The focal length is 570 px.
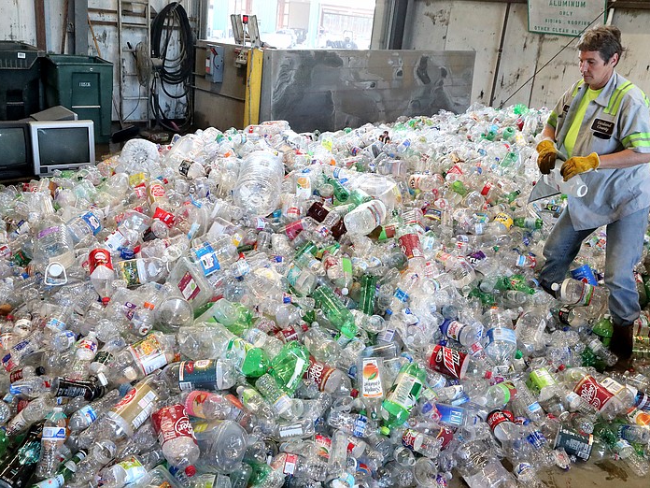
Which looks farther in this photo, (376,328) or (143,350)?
(376,328)

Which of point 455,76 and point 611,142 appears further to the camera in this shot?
point 455,76

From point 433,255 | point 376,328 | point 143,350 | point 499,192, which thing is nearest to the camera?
point 143,350

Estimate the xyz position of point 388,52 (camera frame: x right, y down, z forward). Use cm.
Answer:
(75, -227, 671)

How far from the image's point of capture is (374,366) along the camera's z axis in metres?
2.39

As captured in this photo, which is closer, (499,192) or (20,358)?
(20,358)

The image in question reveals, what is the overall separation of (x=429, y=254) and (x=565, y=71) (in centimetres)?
575

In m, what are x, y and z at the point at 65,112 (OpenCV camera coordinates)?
(-2.41, -1.22, 5.32)

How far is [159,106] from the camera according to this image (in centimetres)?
799

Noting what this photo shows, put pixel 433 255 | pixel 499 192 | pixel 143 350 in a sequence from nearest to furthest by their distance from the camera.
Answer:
pixel 143 350 < pixel 433 255 < pixel 499 192

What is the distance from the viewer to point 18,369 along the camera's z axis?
222 centimetres

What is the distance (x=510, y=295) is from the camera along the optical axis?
319cm

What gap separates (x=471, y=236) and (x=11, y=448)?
8.96ft

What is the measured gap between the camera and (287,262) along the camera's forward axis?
2.98 metres

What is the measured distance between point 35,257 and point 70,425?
123 centimetres

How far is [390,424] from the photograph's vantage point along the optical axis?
233 cm

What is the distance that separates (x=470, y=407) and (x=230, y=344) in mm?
1103

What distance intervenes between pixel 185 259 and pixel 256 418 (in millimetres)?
936

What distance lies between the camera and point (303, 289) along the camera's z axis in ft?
9.23

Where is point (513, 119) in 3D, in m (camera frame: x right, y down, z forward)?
(2.06, -1.36, 6.13)

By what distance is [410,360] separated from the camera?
259 centimetres

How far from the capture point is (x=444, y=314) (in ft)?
9.47

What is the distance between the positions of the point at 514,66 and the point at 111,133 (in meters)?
5.77
